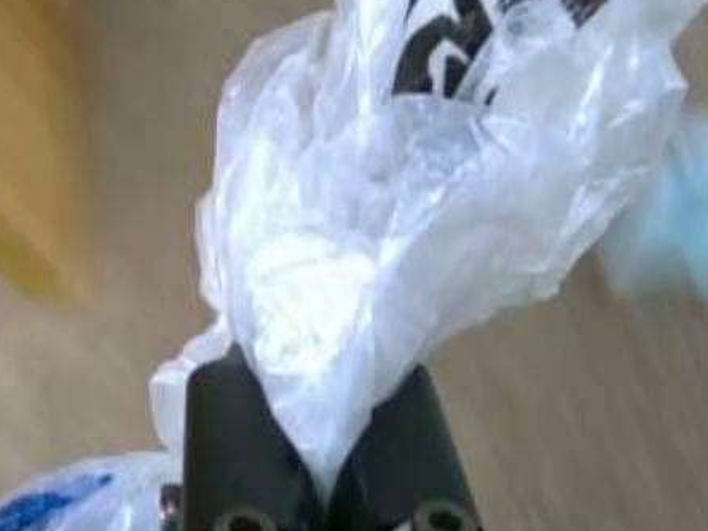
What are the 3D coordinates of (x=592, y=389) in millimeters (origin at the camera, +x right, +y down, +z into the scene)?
(79, 32, 273)

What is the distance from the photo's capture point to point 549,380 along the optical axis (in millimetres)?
278

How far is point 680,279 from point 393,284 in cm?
19.1

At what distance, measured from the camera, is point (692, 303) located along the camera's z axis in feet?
0.896

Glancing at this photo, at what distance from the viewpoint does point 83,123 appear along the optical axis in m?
0.392

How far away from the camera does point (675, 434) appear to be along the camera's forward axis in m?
0.261

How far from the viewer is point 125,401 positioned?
0.328 metres

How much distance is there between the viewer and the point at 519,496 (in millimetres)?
268

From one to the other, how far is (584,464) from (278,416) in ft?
0.578

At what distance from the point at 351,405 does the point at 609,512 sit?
6.77 inches

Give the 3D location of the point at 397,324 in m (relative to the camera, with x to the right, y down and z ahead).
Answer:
(0.006, 0.007, 0.116)

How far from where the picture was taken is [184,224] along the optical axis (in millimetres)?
351

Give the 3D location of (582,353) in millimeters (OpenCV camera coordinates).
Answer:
(77, 23, 278)

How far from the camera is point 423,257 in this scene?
11.7cm

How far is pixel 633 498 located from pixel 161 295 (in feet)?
0.654

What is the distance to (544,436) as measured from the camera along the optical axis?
0.272 m
